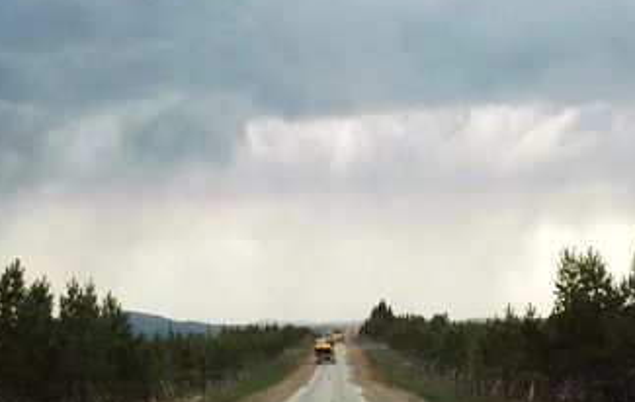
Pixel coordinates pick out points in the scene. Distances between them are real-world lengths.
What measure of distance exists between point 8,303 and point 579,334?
2903 cm

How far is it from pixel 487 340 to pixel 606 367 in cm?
2407

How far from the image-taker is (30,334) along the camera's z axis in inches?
1773

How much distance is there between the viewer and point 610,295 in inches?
1871

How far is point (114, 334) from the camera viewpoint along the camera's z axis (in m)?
55.4

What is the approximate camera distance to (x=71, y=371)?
46402mm

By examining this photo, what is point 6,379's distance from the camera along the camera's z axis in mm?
43447

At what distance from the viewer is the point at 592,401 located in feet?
161

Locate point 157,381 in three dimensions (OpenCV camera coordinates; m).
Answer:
(-11.09, 12.52, 62.95)

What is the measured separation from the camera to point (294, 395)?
2793 inches

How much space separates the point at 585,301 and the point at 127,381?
26999mm

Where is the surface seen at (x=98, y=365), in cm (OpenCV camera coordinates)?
(-1143, 863, 4756)

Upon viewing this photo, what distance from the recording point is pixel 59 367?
4635 centimetres

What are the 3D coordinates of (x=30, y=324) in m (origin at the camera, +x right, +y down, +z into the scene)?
(-14.21, 6.13, 45.03)

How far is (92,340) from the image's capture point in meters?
47.7

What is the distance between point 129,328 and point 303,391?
22.3 meters

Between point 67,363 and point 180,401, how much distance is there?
2385cm

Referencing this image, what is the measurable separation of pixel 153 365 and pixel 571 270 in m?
27.1
